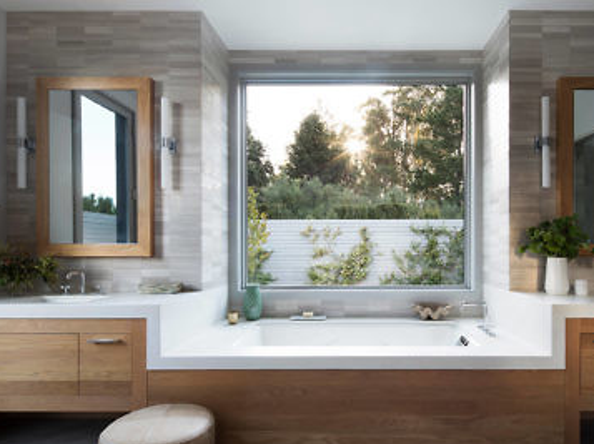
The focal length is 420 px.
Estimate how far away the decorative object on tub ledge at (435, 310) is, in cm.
307.0
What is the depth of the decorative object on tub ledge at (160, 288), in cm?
262.6
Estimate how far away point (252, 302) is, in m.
3.061
